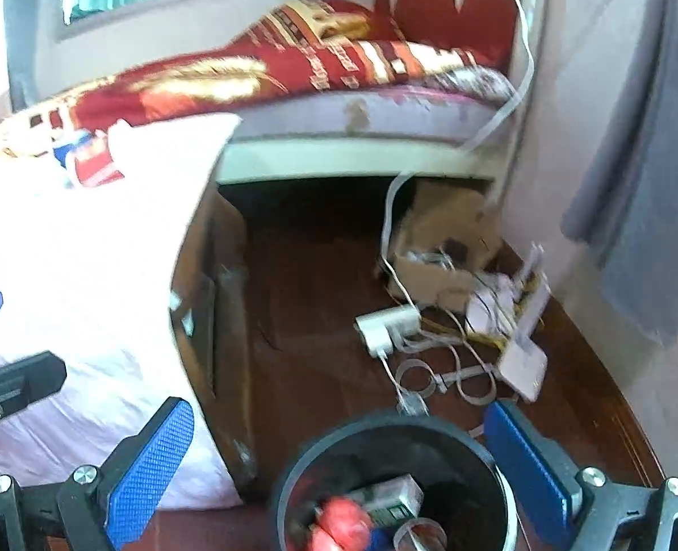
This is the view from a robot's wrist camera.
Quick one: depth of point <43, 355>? Looks like 3.8 in.
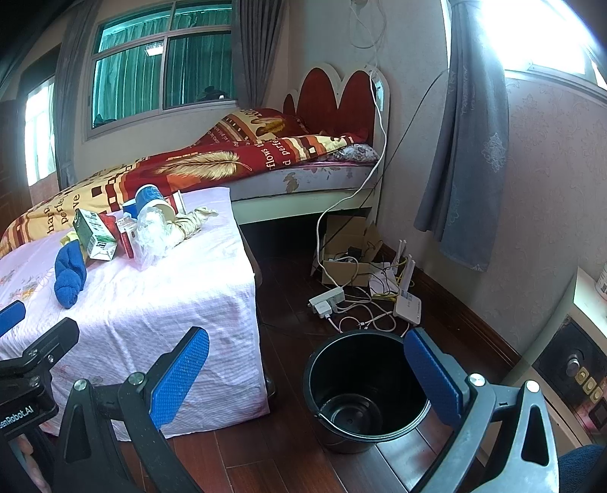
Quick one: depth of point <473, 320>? Looks like 27.3 in.
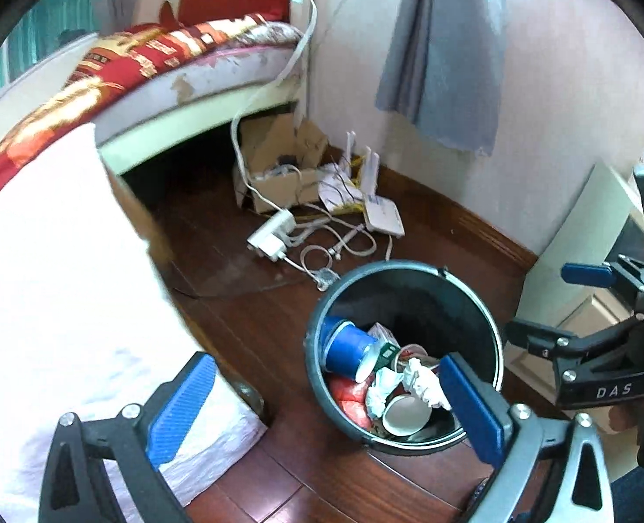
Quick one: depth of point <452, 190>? Looks like 28.5 in.
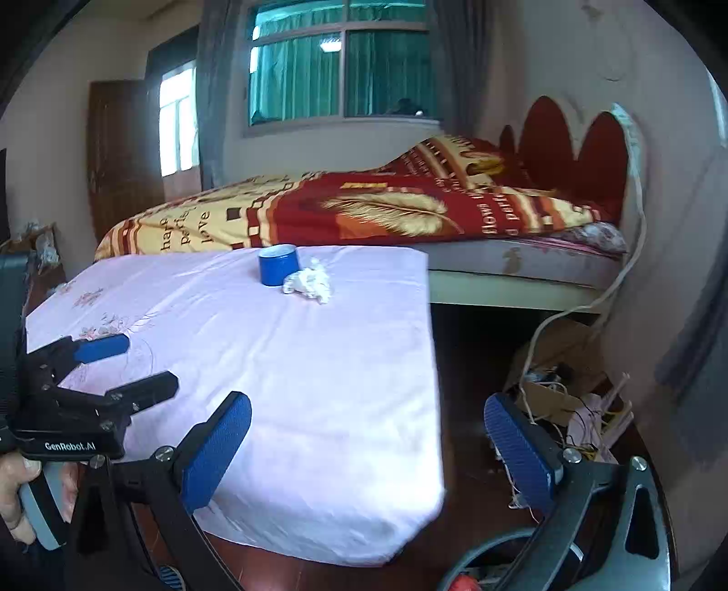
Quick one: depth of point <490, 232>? Looks like 23.8 in.
